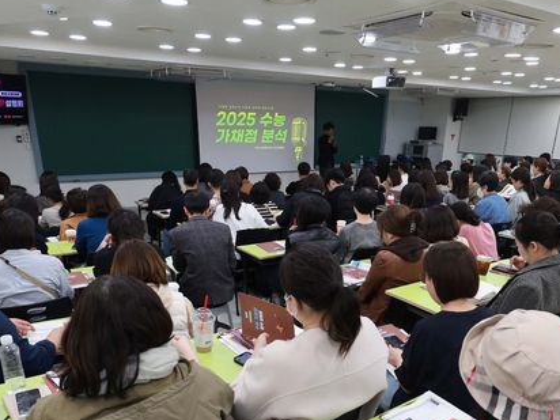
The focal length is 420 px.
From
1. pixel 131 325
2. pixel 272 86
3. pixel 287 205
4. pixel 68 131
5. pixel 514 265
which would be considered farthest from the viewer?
pixel 272 86

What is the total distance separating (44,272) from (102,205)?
1399 millimetres

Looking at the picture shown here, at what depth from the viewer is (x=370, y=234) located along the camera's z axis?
3937mm

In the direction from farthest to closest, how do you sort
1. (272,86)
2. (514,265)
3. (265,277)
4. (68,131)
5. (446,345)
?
(272,86), (68,131), (265,277), (514,265), (446,345)

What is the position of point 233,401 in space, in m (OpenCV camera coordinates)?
(-0.16, 0.69, 1.48)

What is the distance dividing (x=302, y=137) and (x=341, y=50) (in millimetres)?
5439

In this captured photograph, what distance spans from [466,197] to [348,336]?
16.1 ft

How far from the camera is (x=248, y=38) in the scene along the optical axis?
576 centimetres

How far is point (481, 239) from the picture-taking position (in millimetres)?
3990

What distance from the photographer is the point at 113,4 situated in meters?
4.14

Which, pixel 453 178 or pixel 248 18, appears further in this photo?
pixel 453 178

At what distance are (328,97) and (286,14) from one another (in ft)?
27.5

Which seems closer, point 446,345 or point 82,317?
point 82,317

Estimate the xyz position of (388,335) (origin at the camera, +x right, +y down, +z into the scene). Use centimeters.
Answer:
(66, 76, 247)

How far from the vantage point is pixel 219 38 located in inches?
230

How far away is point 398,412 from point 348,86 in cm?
1106

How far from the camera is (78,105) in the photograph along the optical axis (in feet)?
29.4

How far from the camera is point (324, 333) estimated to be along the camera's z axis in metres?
1.56

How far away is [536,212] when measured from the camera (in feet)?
8.14

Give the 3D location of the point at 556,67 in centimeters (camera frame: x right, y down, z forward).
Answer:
(488, -250, 728)

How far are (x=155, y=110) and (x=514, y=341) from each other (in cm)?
975

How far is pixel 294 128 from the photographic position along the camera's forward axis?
11.7 meters

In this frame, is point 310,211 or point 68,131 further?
point 68,131
